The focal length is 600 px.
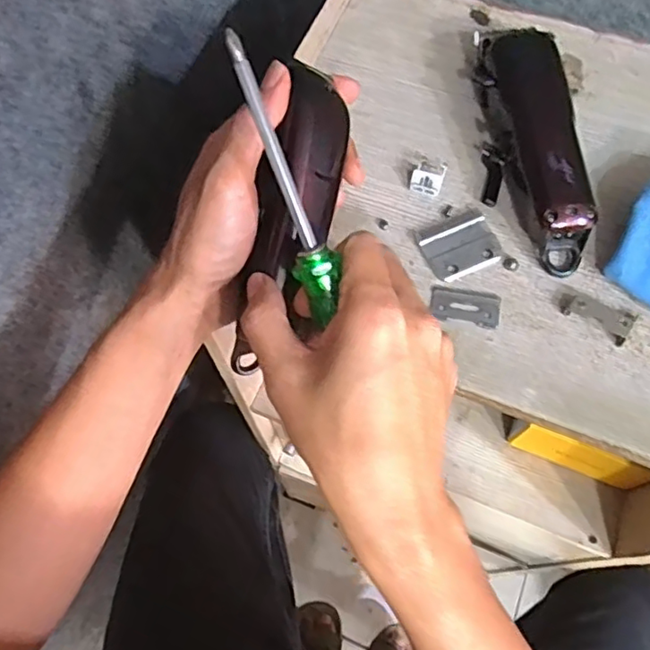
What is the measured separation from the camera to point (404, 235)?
0.39 meters

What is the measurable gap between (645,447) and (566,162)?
167mm

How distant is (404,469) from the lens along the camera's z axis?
10.44 inches

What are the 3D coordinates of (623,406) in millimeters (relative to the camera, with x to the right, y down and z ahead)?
(165, 45, 332)

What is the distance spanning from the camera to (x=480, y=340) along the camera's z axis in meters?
0.36

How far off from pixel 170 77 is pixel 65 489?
0.39m

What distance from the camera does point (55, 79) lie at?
413 mm

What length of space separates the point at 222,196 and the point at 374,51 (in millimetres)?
215

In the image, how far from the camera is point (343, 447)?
0.860 ft

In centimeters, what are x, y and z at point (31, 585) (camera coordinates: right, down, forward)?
(-16.6, 14.7, 34.0)

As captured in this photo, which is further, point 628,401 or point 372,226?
point 372,226

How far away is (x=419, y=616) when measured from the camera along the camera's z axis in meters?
0.26

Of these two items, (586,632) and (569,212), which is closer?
(569,212)

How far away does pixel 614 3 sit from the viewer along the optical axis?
45.4cm

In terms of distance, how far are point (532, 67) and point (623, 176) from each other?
3.72 inches

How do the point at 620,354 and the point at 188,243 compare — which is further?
the point at 620,354

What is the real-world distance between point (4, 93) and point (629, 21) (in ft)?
1.48

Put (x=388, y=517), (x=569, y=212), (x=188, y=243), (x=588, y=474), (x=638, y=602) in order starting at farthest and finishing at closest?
1. (x=638, y=602)
2. (x=588, y=474)
3. (x=569, y=212)
4. (x=188, y=243)
5. (x=388, y=517)

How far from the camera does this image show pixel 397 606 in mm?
265

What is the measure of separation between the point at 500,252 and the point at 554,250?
3.1cm

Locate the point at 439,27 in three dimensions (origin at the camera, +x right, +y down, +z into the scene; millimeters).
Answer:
(85, -223, 451)

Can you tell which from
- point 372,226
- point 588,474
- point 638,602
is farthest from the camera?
point 638,602

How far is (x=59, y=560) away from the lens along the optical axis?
0.34 metres
